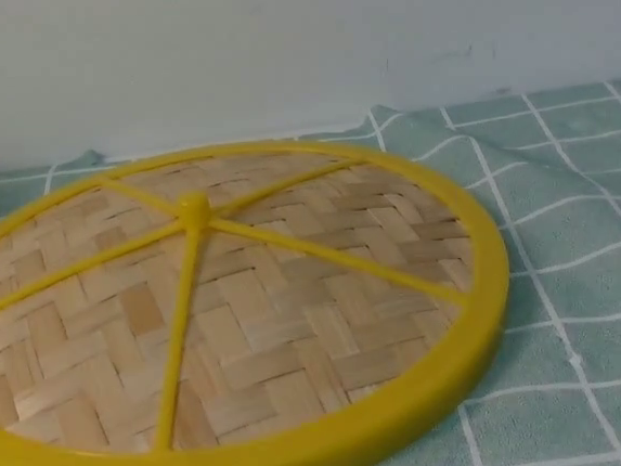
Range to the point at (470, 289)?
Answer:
That's 376 mm.
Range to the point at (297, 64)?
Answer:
That's 547 mm.
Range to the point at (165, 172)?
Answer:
That's 479 mm.
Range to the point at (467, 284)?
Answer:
That's 379 mm.
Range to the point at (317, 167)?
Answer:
That's 474 mm.
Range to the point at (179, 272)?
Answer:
That's 387 mm.
